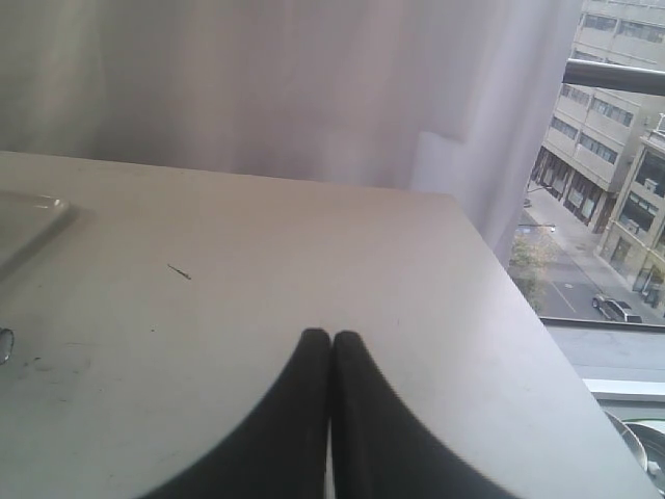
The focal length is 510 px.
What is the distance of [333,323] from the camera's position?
44.2 cm

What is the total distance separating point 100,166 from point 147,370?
0.425 m

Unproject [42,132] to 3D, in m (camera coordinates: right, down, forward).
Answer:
(-0.421, -0.138, 0.752)

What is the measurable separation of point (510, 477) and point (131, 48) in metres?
0.670

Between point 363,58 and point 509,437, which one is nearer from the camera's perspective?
point 509,437

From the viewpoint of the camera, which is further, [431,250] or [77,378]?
[431,250]

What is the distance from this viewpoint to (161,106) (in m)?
0.736

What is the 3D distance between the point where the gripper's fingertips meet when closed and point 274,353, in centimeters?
29.3

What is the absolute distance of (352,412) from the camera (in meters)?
0.081

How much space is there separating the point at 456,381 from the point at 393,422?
341 millimetres

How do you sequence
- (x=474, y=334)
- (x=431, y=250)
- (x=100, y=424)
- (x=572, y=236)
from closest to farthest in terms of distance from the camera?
(x=100, y=424) → (x=474, y=334) → (x=431, y=250) → (x=572, y=236)

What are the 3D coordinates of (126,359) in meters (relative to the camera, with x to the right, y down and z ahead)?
(-0.152, 0.098, 0.381)

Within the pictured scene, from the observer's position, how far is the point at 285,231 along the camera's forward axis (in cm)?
58.9

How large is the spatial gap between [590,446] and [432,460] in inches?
13.60

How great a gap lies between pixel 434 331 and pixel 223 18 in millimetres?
495

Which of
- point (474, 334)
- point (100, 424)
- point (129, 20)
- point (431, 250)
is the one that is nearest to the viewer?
point (100, 424)

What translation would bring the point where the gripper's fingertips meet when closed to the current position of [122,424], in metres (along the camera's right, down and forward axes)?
(-0.133, 0.094, 0.209)

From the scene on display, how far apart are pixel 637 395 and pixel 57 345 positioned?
1.596 meters

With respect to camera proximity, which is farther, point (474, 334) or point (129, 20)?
point (129, 20)

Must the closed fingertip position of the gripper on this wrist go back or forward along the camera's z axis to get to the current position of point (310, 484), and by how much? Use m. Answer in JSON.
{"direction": "back", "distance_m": 0.055}

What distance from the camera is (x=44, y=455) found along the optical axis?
304mm

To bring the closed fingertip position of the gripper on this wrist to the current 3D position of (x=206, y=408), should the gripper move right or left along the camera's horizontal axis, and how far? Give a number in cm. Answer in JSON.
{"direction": "left", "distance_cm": 8.4}

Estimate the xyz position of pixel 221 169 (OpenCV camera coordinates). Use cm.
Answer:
(-16.7, -8.7, 77.9)

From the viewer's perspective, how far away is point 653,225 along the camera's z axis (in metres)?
2.259

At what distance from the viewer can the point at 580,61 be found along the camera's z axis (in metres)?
1.247

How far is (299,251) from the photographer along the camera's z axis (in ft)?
1.808

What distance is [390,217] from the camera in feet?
2.130
